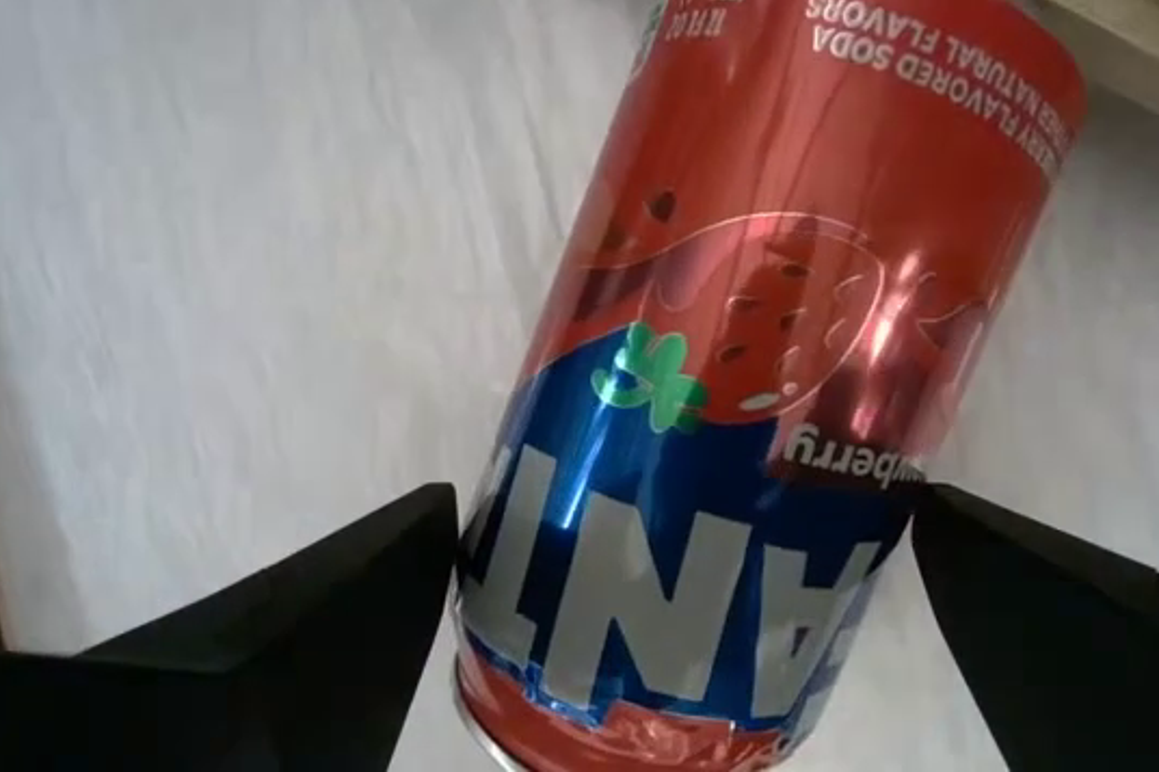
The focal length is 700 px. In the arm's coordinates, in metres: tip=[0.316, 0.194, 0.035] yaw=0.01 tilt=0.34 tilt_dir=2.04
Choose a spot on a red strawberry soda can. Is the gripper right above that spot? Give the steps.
Red strawberry soda can: at (783, 364)
Where the gripper would land: (678, 511)
Gap right in the picture: about 0.013 m
Gap up in the picture: about 0.023 m
Picture right, in the arm's axes = (cos(yaw), sin(yaw)) = (cos(0.01), sin(0.01)) = (1.000, 0.010)
Picture up, in the arm's axes = (-sin(yaw), cos(yaw)) = (-0.010, 1.000)
Move = gap right * picture right + gap up * picture up = 0.013 * (1.000, 0.010) + 0.023 * (-0.010, 1.000) = (0.013, 0.023) m
New position = tip + move = (0.316, 0.194) + (0.013, 0.023) = (0.329, 0.217) m
Length of the move = sqrt(0.013^2 + 0.023^2) = 0.026 m
Lined up (within 0.02 m)? 0.026 >= 0.02, so no
